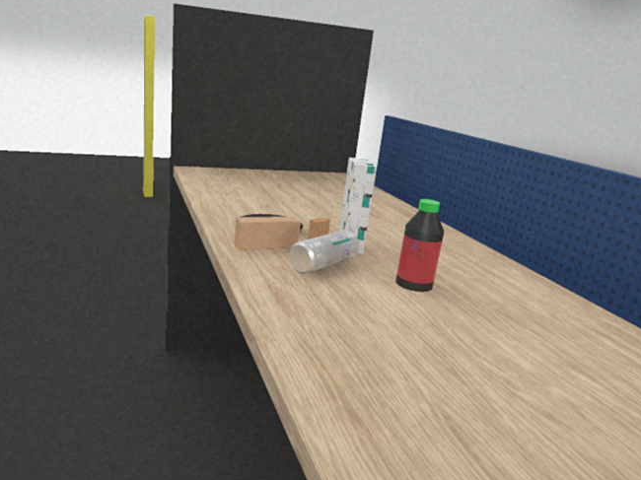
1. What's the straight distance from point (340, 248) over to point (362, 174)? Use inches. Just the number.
5.8
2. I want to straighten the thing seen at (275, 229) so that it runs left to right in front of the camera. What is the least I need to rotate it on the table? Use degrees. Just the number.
25
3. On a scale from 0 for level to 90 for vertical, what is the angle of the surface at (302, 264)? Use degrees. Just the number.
90
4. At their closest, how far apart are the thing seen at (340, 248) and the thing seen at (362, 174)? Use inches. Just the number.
0.7
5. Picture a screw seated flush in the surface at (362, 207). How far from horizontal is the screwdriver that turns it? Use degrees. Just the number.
0
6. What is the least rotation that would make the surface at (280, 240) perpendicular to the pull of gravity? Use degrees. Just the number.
90
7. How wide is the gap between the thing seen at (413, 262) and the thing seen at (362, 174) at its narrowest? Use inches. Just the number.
4.5
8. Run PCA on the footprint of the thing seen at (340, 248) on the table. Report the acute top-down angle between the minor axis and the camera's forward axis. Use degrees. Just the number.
51
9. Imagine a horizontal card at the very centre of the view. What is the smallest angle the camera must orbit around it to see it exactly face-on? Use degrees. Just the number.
72
